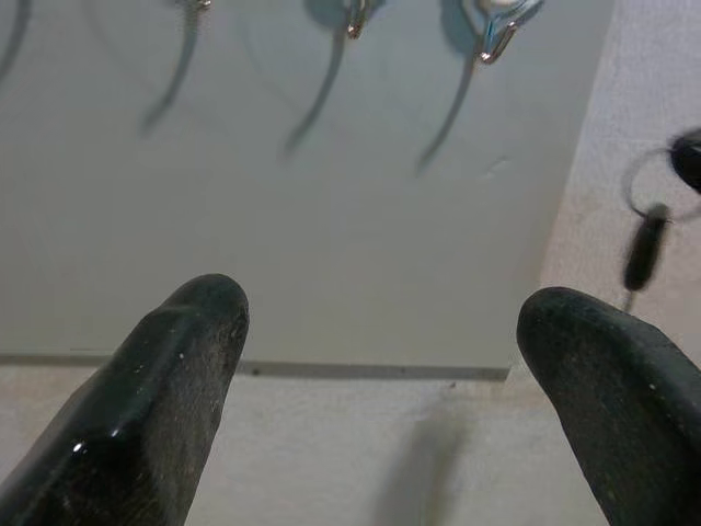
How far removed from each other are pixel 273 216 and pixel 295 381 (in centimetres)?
9.2

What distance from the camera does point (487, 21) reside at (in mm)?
189

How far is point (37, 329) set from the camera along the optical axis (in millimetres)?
207

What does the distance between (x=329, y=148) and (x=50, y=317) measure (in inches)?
5.96

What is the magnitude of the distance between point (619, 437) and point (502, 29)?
0.179 metres

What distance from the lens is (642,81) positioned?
20.9 cm

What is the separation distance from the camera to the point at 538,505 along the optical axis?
0.970 feet

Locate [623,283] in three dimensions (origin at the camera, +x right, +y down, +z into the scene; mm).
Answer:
(149, 12, 245)

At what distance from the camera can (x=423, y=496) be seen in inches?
10.96

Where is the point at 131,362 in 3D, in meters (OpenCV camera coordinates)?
(-0.032, 0.014, 0.063)

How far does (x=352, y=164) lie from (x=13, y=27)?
5.52 inches

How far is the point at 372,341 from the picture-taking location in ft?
0.769

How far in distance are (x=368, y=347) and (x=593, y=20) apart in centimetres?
18.6

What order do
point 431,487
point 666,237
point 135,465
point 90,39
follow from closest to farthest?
point 135,465, point 90,39, point 666,237, point 431,487

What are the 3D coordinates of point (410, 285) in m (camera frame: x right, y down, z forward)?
(0.028, 0.012, 0.225)

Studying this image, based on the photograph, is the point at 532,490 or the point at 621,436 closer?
the point at 621,436

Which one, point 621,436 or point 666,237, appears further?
point 666,237

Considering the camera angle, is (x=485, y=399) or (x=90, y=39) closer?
(x=90, y=39)

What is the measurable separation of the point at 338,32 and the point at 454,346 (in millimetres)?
165

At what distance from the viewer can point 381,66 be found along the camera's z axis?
189mm

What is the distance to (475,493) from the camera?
0.932 ft

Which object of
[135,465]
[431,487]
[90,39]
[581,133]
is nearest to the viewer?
[135,465]

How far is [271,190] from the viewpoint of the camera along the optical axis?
200mm
